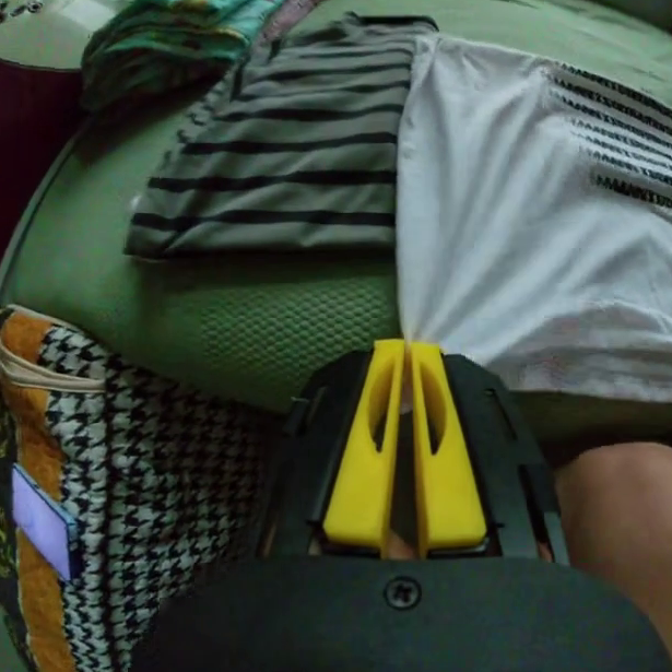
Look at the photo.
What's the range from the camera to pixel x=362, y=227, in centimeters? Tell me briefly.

23.7 centimetres, roughly.

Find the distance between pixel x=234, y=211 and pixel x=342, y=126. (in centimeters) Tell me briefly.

Close to 12.4 centimetres.

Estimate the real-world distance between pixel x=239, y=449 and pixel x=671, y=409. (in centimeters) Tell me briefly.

58.8 centimetres

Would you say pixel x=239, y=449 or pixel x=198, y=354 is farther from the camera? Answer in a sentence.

Pixel x=239, y=449 sits farther back.

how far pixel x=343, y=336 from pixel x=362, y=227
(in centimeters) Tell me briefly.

About 8.6 centimetres, straight-line.

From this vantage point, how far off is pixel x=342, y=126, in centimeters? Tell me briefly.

Roughly 25.3 centimetres.

